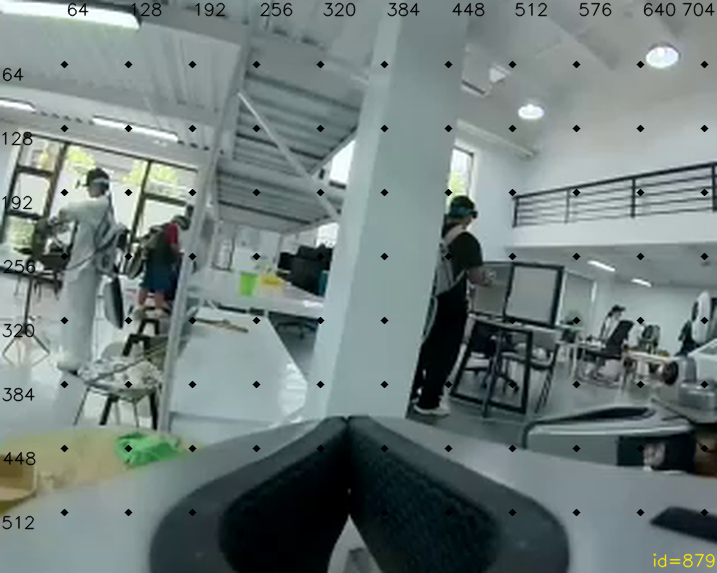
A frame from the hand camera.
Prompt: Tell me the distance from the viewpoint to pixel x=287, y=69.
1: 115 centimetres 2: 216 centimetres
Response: 1

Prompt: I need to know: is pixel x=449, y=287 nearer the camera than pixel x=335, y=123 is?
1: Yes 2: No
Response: 2

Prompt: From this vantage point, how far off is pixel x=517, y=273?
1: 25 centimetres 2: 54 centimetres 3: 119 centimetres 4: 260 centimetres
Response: 4

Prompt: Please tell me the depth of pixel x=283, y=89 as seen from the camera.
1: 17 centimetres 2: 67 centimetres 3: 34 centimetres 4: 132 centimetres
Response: 4

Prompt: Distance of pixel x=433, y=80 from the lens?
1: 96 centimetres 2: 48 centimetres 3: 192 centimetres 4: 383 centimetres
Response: 1

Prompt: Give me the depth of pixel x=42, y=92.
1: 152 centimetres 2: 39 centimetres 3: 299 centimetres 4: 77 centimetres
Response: 3

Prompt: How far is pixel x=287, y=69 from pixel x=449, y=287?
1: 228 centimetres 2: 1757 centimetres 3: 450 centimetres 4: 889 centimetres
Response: 1

